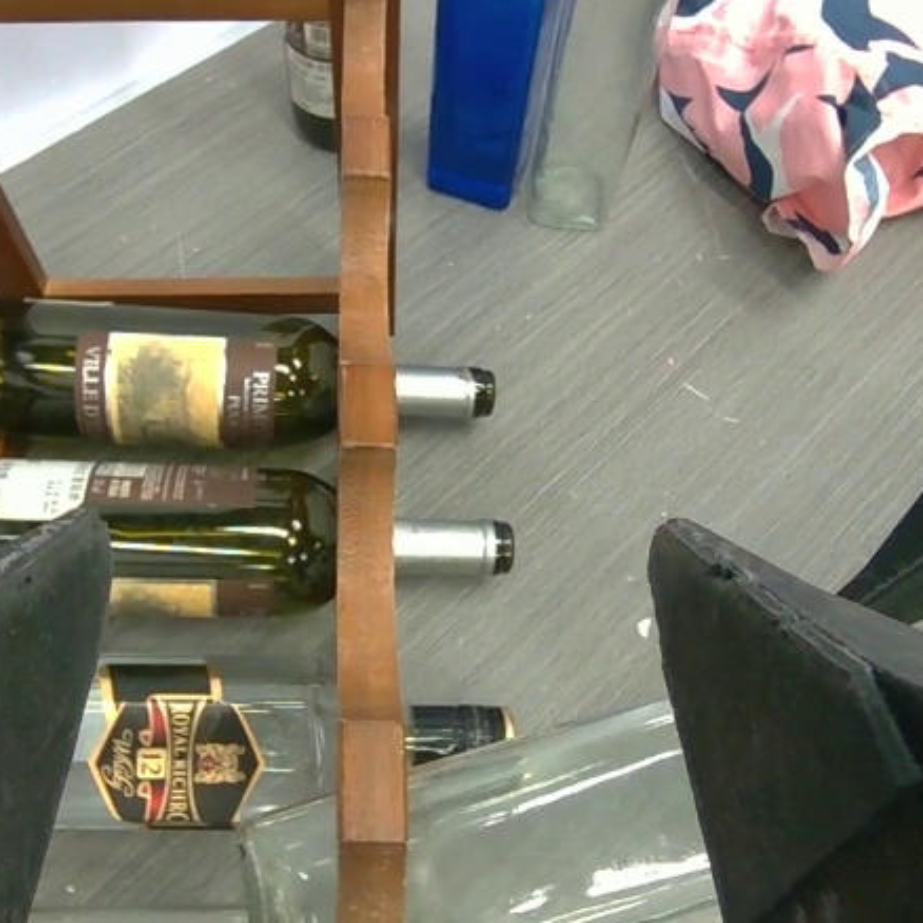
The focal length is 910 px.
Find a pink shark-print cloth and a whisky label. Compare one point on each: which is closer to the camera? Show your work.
Pink shark-print cloth: pixel (921, 57), depth ≈ 52.9 cm
Whisky label: pixel (178, 753), depth ≈ 37.5 cm
Compare the depths: 37.5 < 52.9
Answer: whisky label
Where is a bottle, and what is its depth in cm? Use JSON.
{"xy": [66, 369], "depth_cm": 45.8}
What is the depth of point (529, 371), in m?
0.555
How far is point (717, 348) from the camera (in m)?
0.565
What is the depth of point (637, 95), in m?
0.518
